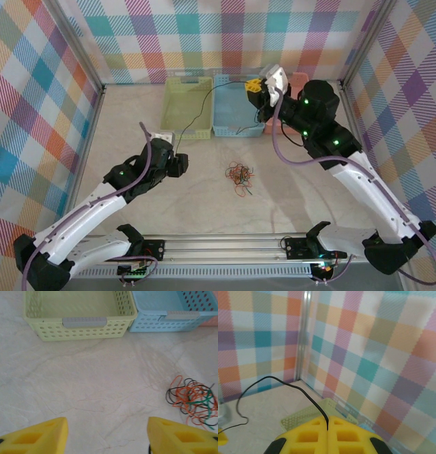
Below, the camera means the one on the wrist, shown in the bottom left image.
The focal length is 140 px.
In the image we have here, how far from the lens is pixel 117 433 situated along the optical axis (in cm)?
26.6

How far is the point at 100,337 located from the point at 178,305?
27.5 cm

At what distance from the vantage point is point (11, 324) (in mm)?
306

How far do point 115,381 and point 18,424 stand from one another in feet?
0.661

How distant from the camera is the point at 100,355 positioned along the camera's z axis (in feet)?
1.038

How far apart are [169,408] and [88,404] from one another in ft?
0.577

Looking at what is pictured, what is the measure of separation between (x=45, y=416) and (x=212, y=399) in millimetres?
375

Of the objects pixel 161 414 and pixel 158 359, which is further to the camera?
pixel 158 359

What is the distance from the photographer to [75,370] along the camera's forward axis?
294 millimetres

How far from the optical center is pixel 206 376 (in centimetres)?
34.7

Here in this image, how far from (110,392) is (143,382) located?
82mm

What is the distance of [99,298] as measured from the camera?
1.213 feet

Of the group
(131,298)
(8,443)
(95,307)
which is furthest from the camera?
(95,307)

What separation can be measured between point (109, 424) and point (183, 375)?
217 millimetres

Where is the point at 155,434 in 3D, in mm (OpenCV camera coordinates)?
(28, 37, 80)

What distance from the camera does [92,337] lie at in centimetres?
31.8

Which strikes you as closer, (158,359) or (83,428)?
(83,428)

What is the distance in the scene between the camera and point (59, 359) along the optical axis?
0.973 feet

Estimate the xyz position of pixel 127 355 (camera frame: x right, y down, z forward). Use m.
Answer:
(0.045, -0.042, 0.329)

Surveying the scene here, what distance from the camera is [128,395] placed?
296mm

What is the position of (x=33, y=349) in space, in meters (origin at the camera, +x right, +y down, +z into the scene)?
(-0.165, -0.052, 0.295)

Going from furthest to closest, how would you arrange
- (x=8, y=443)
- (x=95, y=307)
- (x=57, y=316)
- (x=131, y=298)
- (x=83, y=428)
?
1. (x=95, y=307)
2. (x=57, y=316)
3. (x=131, y=298)
4. (x=83, y=428)
5. (x=8, y=443)

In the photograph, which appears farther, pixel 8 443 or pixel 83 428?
pixel 83 428
